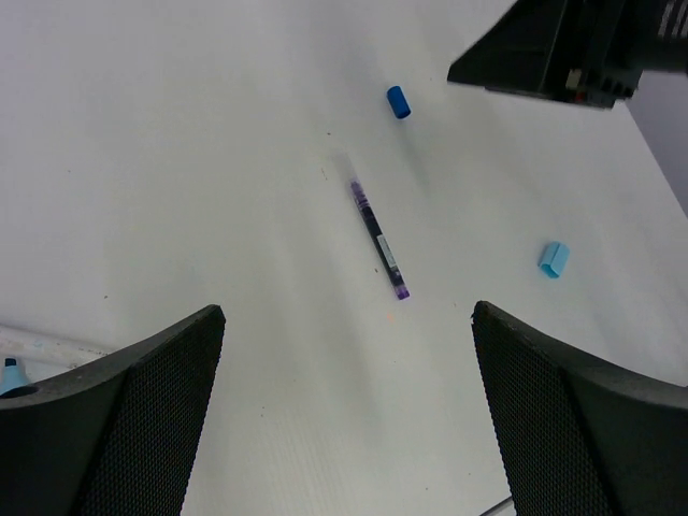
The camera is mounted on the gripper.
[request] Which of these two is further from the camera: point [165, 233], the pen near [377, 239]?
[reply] The pen near [377, 239] is deeper.
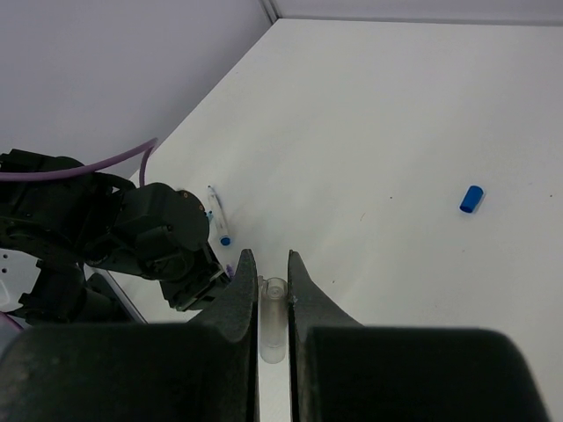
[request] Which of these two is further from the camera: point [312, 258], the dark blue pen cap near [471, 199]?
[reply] Point [312, 258] is deeper.
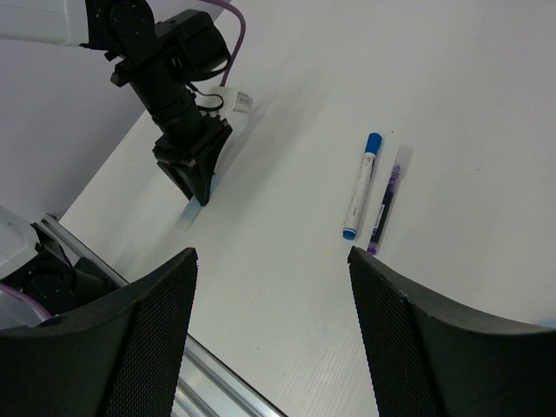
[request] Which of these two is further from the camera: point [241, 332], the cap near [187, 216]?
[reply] The cap near [187, 216] is deeper.
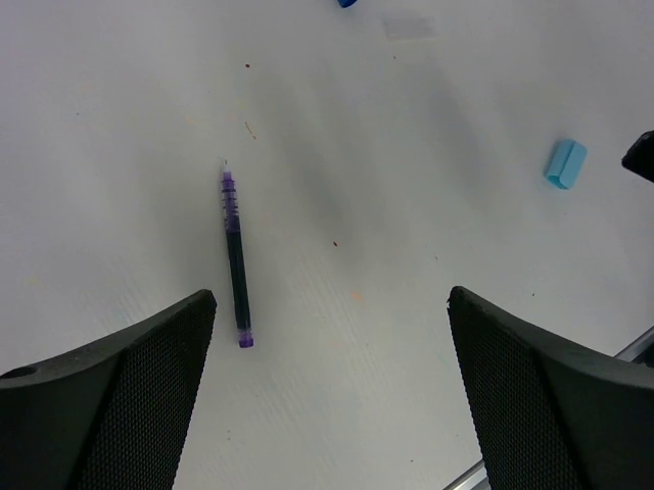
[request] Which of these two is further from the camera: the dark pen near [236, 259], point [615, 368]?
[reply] The dark pen near [236, 259] is deeper.
